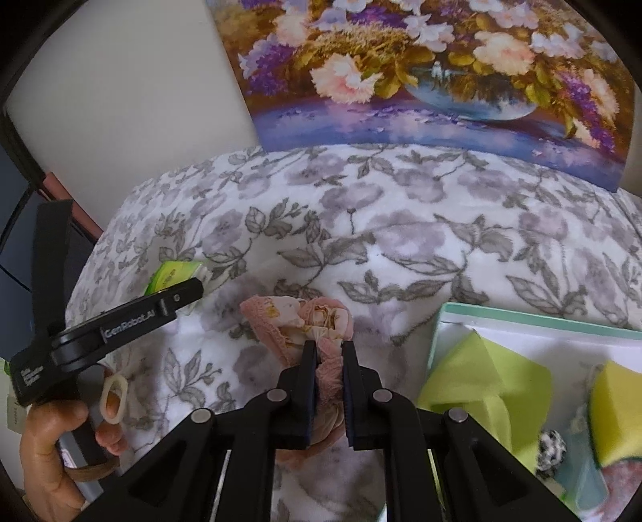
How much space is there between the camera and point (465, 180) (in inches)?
8.76

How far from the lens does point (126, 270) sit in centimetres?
31.6

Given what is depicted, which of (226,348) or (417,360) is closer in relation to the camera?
(417,360)

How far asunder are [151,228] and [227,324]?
292 mm

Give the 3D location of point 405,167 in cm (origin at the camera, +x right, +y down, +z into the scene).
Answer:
(9.2, -13.3, 25.2)

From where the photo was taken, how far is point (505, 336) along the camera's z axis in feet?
0.464

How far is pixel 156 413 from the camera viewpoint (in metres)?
0.182

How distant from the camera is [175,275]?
19.0cm

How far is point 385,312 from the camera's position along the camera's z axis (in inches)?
7.11

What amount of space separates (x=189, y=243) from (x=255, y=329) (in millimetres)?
225

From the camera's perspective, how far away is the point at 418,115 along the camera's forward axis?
237 mm

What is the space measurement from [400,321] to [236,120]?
1.446ft

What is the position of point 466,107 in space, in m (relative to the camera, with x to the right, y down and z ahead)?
(0.168, -0.209, 0.204)

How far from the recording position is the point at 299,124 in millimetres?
297

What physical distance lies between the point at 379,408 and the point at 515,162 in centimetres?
33.6

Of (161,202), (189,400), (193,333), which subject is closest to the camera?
(189,400)

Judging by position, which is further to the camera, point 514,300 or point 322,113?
point 322,113
